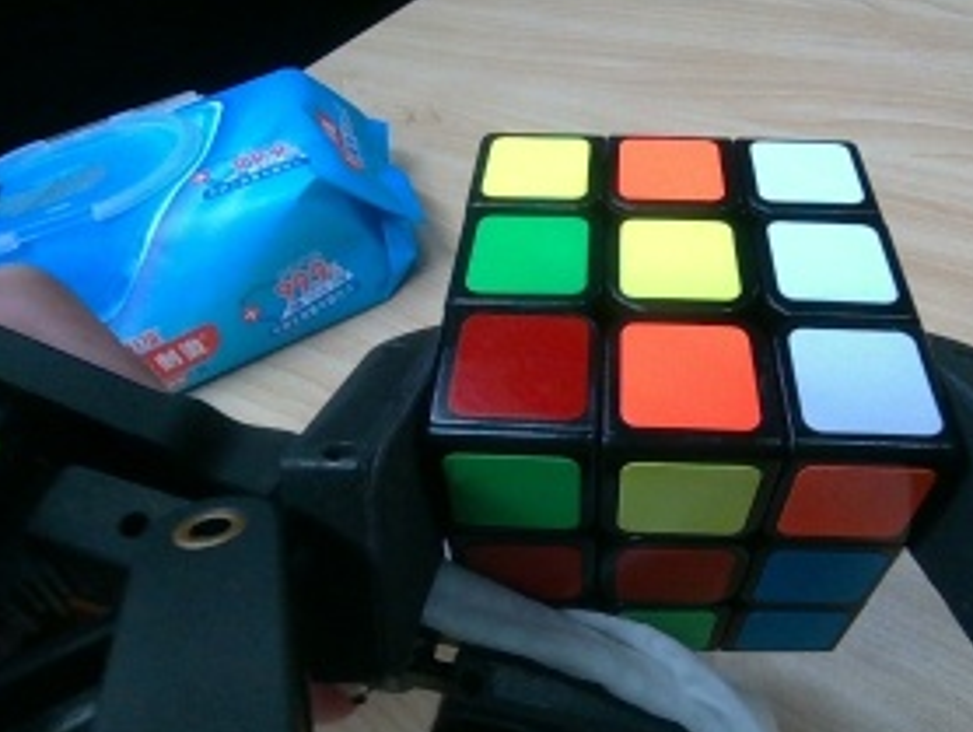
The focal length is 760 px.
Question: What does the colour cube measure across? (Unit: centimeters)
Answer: Roughly 4.8 cm.

